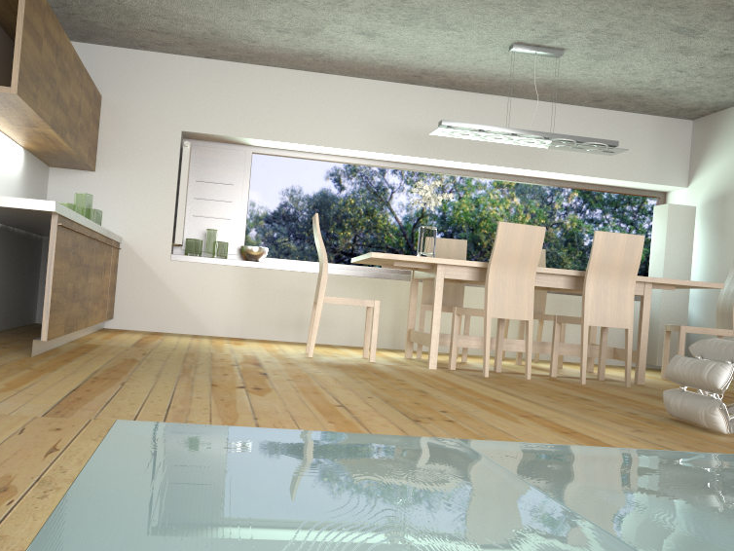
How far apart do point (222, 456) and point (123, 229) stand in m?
5.60

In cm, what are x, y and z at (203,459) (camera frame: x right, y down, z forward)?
(-42, 47, 220)

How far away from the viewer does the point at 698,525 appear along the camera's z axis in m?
1.93

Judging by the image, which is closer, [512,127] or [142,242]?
[142,242]

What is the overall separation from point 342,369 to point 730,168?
452 cm

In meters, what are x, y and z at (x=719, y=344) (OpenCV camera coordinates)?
(1.56, 0.30, 3.83)

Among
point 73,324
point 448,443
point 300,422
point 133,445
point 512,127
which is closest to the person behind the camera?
point 133,445

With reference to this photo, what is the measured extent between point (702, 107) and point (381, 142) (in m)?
2.97

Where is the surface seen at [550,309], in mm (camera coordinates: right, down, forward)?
(1743, 319, 8209)

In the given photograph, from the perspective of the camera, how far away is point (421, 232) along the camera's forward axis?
6355mm

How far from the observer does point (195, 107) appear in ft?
25.1

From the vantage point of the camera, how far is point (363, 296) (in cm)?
789

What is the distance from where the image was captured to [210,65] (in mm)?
7664

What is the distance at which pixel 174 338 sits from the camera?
22.6 feet

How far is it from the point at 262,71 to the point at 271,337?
238cm

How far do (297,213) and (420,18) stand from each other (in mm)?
2634

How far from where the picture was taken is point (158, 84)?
7.58 m

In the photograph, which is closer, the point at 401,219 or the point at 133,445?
the point at 133,445

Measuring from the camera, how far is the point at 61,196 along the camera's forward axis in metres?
7.43

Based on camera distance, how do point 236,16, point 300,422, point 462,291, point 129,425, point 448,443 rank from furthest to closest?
1. point 462,291
2. point 236,16
3. point 300,422
4. point 448,443
5. point 129,425

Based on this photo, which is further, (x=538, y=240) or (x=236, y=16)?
(x=236, y=16)

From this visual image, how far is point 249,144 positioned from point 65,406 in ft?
17.8

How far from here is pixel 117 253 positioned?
7.37m
